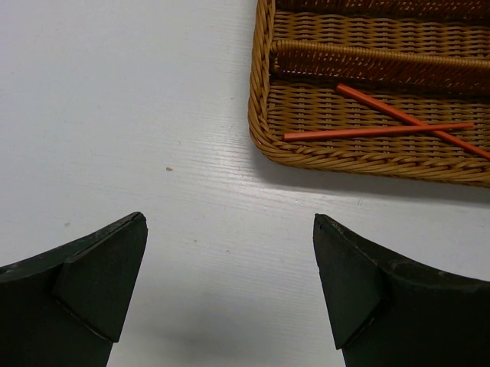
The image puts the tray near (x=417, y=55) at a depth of two hundred fifty-nine millimetres.
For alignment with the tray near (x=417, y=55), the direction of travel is right.
